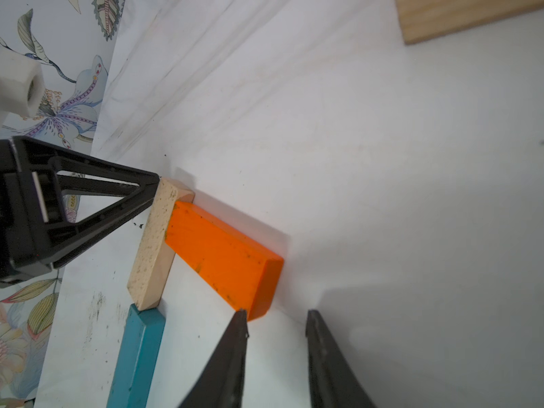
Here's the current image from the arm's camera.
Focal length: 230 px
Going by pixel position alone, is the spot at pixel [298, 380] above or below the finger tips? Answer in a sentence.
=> The spot at pixel [298, 380] appears below the finger tips in the picture.
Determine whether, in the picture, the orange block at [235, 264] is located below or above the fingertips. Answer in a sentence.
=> The orange block at [235, 264] appears above the fingertips in the picture.
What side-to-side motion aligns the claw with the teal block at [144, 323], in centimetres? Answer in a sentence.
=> The lateral offset of the teal block at [144, 323] from the gripper fingertips is 8.8 cm left.
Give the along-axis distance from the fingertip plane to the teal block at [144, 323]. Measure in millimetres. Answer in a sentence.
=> Counting only the direction the gripper points, the teal block at [144, 323] is ahead of the jaw tips by 38 mm.
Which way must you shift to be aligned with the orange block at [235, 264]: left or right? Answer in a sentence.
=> To grasp the orange block at [235, 264], the jaws have to slide left.
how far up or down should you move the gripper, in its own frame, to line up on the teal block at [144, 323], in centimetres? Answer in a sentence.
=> The TCP, moving up or down in the gripper frame to center on the teal block at [144, 323], needs to go 5.2 cm down.
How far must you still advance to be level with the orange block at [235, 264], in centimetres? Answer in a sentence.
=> In the gripper's forward direction, the gap from the tips to the orange block at [235, 264] measures 1.9 cm.
